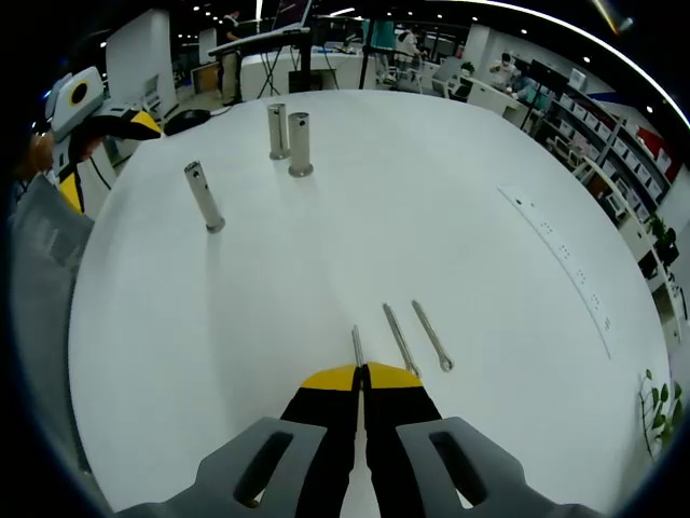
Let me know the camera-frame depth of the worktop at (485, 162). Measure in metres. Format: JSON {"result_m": 0.304}
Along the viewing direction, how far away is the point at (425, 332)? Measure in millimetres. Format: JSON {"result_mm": 140}
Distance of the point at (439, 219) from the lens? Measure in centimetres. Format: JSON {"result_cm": 20.3}
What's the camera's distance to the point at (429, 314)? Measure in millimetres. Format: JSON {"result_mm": 148}
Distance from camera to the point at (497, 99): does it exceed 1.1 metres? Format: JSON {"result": true}
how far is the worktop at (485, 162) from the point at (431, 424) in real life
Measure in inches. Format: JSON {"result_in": 14.9}
